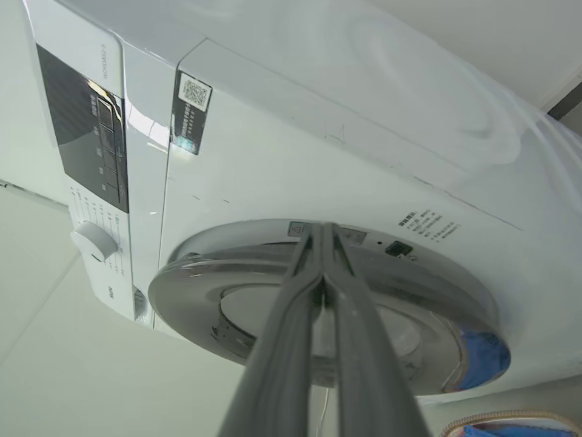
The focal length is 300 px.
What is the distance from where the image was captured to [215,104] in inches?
8.31

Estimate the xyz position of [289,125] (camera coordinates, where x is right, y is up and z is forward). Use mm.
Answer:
(-1, 65, 210)

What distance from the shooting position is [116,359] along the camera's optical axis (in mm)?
957

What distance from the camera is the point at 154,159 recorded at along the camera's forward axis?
0.880 ft

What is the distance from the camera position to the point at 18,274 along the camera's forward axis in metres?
1.064

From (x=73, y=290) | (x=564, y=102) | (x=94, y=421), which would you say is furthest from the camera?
(x=73, y=290)

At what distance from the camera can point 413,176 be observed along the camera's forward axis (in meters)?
0.228

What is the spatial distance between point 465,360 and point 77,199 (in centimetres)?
48.4

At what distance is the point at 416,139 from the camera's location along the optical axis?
0.881 feet

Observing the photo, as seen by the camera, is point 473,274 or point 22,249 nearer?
point 473,274

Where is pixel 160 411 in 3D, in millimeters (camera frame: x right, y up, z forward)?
(-382, -565, 903)

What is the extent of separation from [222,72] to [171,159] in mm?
90

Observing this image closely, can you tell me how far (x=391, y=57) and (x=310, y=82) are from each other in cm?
20.1

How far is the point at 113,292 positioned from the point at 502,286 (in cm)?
56.7

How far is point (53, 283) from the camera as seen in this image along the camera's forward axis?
1.065 metres

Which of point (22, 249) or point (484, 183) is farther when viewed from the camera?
point (22, 249)

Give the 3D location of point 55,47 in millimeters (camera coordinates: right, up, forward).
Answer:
(-166, 120, 217)

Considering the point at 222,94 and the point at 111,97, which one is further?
the point at 111,97

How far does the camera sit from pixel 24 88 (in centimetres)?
97.4

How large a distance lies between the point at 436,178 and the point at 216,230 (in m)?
0.219

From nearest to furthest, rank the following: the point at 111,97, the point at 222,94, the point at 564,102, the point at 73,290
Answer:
the point at 222,94 → the point at 111,97 → the point at 564,102 → the point at 73,290

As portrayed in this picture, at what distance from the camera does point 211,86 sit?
202 mm

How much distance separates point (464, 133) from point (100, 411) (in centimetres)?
111.5
